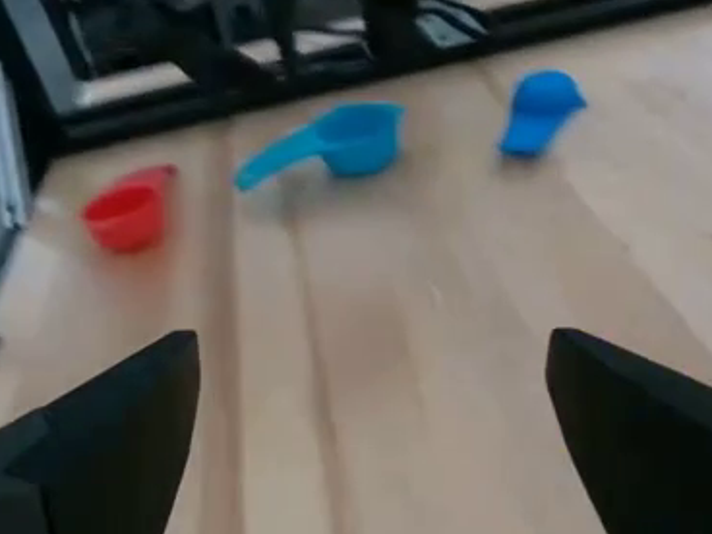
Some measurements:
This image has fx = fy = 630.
Question: Which way does the red cup at pixel [124, 213] slide in the picture if it's pulled toward the blue handle, right or left?
Answer: right

Question: Mirror the photo across its vertical centre line. From the blue measuring cup at pixel [349, 136], which way is the red cup at pixel [124, 213] now, left or right?
Answer: right

